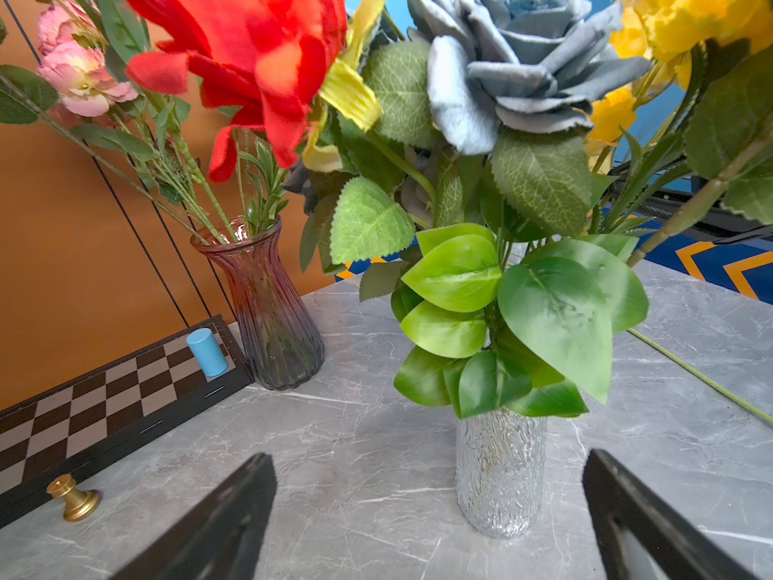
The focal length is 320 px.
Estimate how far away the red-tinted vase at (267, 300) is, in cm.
40.6
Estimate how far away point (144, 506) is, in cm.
34.7
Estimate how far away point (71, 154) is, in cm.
43.6
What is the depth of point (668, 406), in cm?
38.8
